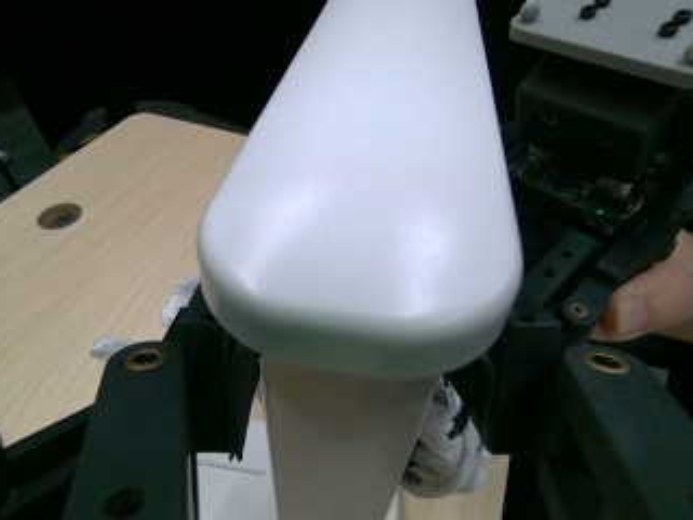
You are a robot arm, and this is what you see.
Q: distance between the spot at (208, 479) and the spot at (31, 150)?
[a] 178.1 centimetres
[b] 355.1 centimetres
a
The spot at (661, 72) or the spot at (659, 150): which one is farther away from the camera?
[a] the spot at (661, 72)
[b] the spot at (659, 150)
b
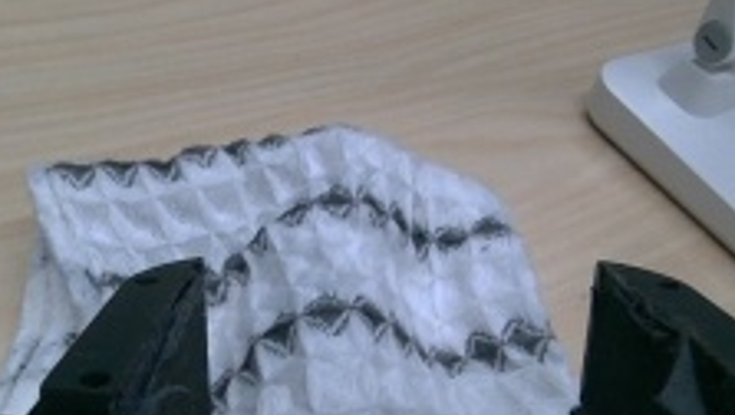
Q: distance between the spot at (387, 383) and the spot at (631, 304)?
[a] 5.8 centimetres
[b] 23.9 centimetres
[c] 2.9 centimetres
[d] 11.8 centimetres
a
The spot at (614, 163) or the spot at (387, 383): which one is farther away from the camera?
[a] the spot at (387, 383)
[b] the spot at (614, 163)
b
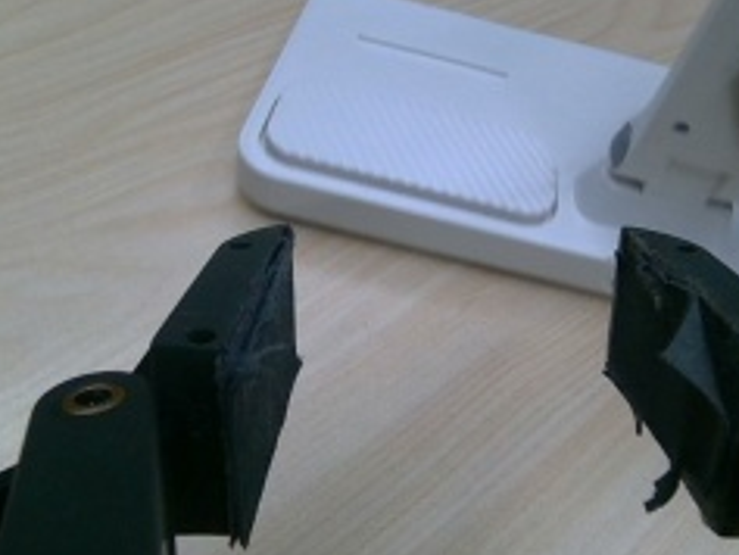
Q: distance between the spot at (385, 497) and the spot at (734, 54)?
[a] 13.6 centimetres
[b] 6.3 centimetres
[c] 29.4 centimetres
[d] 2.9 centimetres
a
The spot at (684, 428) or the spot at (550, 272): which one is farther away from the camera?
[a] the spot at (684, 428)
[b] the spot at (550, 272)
b
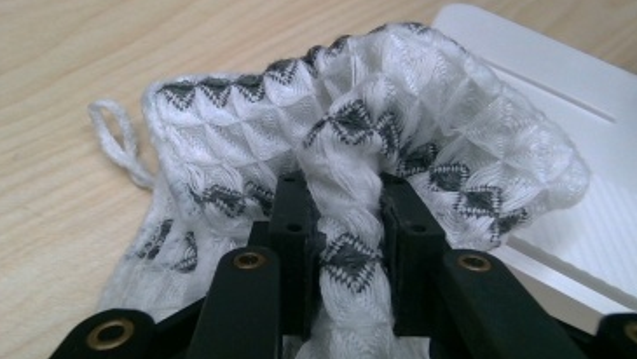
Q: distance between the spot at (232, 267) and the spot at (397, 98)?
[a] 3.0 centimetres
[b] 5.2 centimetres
b
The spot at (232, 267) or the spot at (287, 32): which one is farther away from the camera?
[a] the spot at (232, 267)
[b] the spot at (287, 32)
b
